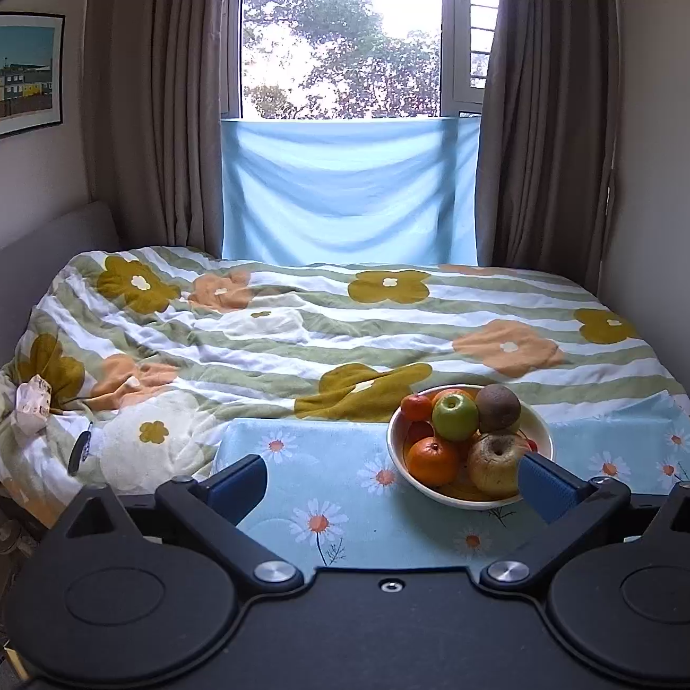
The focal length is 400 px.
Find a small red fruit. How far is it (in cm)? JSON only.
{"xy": [417, 408], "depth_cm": 47.1}
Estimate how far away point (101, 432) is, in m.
0.692
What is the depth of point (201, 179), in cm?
137.4
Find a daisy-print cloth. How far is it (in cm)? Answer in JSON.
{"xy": [337, 504], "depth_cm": 41.3}
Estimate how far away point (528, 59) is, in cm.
108.9
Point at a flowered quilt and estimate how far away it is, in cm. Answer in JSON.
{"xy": [154, 346], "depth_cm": 98.6}
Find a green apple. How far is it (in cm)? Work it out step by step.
Location: (455, 413)
Edge pixels: (452, 441), (458, 394)
Size in the image = sqrt((458 - 452)^2 + (441 - 394)^2) = 47 px
Physical size: about 5.2 cm
Depth = focal length * physical size / size in the image = 400 * 5.2 / 47 = 44.3 cm
